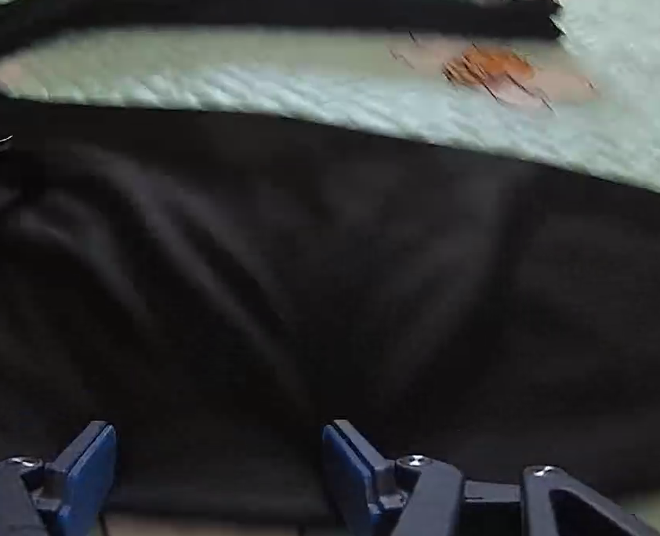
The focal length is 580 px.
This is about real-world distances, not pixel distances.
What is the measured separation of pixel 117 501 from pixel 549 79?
360mm

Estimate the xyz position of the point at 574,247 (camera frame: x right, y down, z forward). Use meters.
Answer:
(0.089, -0.008, 0.201)

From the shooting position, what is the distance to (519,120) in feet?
1.016

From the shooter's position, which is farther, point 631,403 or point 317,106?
point 317,106

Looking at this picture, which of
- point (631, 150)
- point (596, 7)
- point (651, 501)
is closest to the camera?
point (651, 501)

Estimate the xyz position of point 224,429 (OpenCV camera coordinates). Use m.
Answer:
(-0.025, 0.039, 0.138)

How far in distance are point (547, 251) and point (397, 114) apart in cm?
13.2

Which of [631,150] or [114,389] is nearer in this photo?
[114,389]

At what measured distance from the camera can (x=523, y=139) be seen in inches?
11.53

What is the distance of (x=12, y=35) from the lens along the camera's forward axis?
36.2cm

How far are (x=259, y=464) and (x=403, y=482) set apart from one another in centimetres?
4.5

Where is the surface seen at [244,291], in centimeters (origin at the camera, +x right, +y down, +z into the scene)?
(-2.5, 0.7, 16.8)

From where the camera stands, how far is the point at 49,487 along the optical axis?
8.7cm

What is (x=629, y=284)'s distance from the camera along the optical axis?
18.6 cm

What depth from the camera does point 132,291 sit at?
0.164 metres

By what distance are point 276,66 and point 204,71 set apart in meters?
0.044

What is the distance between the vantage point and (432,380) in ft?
0.513

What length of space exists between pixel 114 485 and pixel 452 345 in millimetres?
104

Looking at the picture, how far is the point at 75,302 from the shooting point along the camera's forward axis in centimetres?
16.1

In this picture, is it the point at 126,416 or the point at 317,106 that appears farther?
the point at 317,106

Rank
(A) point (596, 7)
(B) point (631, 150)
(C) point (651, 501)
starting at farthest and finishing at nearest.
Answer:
1. (A) point (596, 7)
2. (B) point (631, 150)
3. (C) point (651, 501)

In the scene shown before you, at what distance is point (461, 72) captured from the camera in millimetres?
353

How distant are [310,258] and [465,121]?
15.1 cm
